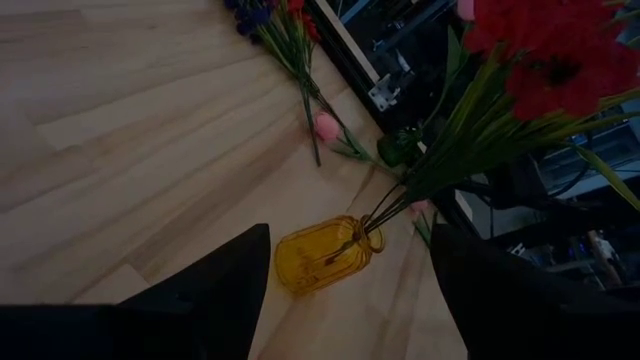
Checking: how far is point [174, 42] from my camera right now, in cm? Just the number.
37.2
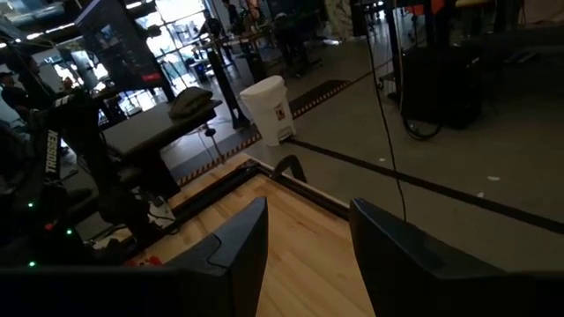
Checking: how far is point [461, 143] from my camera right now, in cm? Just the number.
206.9
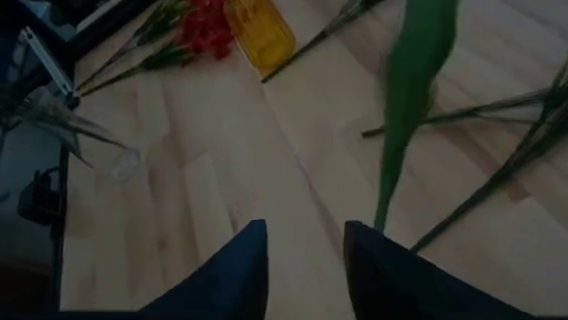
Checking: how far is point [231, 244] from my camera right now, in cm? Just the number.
8.6
